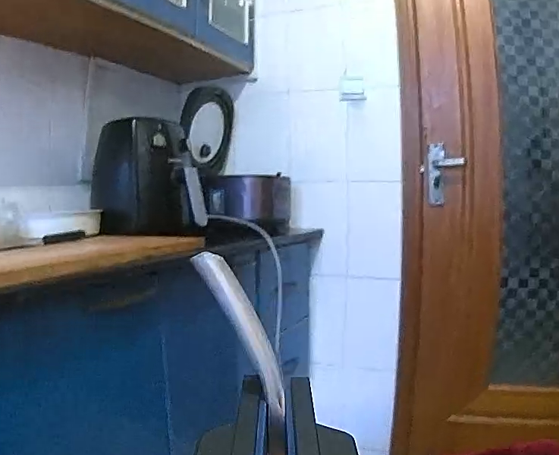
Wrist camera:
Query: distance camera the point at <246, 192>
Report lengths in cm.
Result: 130 centimetres from the camera.
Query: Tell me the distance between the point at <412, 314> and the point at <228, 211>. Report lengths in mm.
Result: That's roughly 625 millimetres.
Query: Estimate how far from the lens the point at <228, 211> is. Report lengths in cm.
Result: 130 centimetres or so.
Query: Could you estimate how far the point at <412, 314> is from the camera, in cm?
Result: 136 centimetres or so.
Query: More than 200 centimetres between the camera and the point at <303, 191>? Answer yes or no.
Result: No
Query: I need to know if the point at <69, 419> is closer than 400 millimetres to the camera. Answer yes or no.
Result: No
